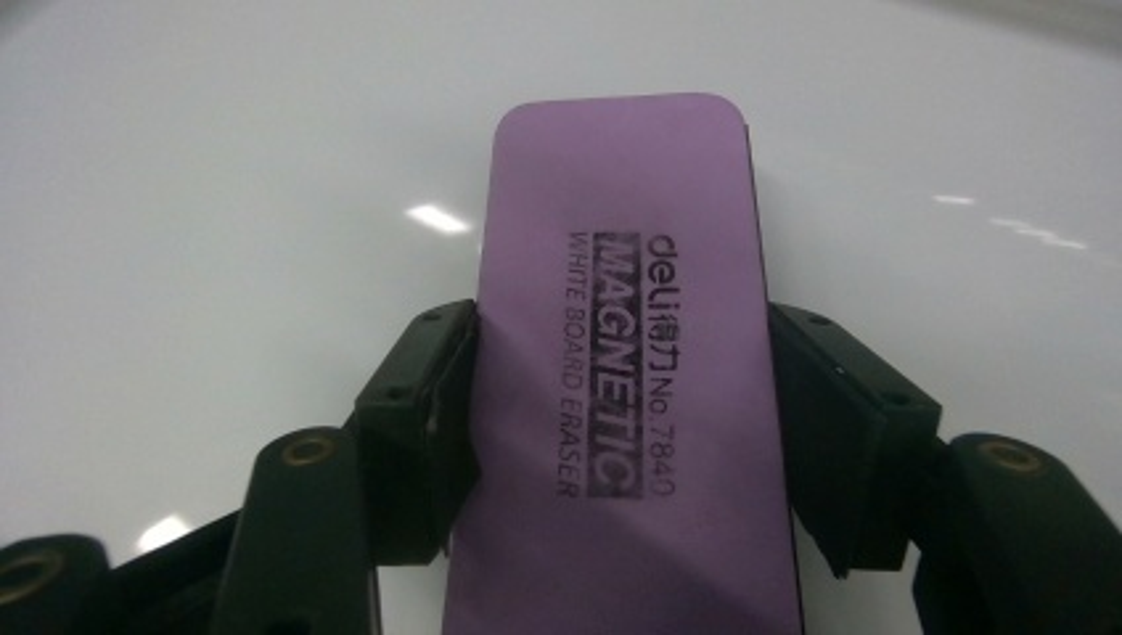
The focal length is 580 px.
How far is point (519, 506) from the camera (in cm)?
8.0
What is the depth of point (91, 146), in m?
0.165
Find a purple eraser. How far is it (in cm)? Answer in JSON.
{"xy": [620, 538], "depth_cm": 7.7}
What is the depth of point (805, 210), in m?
0.138
